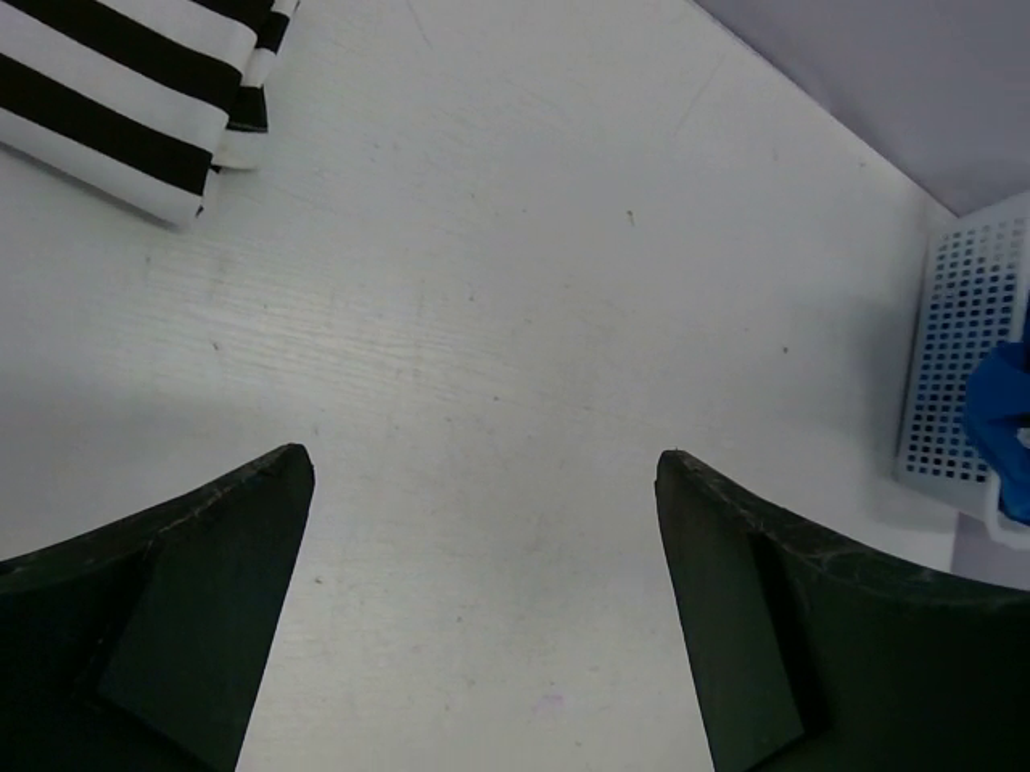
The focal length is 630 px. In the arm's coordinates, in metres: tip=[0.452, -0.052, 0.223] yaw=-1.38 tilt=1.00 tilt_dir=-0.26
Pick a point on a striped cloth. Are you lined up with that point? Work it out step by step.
Striped cloth: pixel (134, 95)
Going straight down, the gripper lands at: (265, 416)
Offset right in the picture ≈ -0.059 m
Offset up in the picture ≈ 0.137 m
Picture right, in the arm's axes = (cos(yaw), sin(yaw)) = (cos(-1.38), sin(-1.38)) = (0.190, -0.982)
Picture up, in the arm's axes = (-sin(yaw), cos(yaw)) = (0.982, 0.190)
Move = offset right × picture right + offset up × picture up = -0.059 × (0.190, -0.982) + 0.137 × (0.982, 0.190) = (0.123, 0.084) m
New position = tip + move = (0.452, -0.052) + (0.123, 0.084) = (0.575, 0.032) m
Length of the move = √(0.123² + 0.084²) = 0.149 m
Lined up (within 0.02 m)? 0.149 ≥ 0.02, so no
